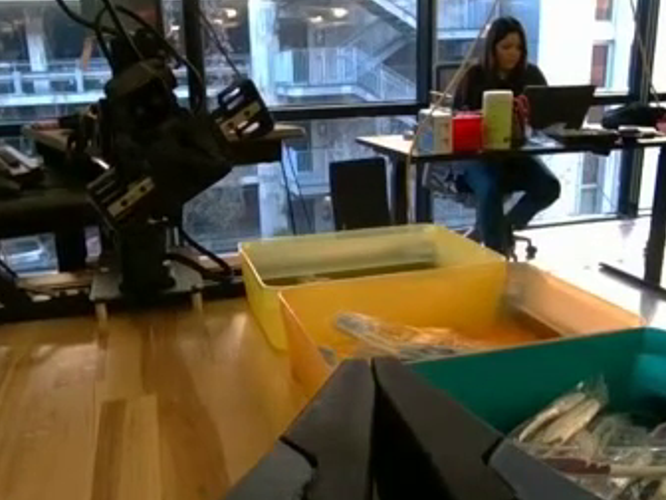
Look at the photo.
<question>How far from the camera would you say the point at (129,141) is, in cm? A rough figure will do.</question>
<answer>Estimated at 56 cm.</answer>
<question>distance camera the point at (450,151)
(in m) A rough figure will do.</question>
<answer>Around 2.40 m.</answer>
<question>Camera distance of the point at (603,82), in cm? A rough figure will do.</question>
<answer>Somewhere near 412 cm.</answer>
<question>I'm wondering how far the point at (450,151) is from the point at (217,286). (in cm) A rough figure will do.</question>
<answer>Roughly 178 cm in a straight line.</answer>
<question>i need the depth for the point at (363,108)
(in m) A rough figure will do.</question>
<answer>3.74 m.</answer>
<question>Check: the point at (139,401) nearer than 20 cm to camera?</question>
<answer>No.</answer>
